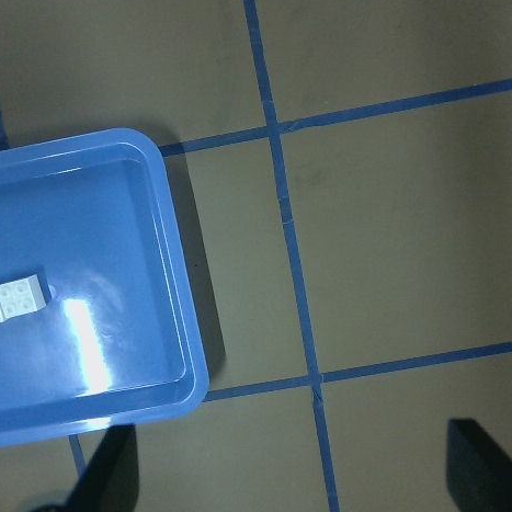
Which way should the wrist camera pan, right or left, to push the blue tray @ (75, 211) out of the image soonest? right
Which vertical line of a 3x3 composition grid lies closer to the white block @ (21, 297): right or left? left
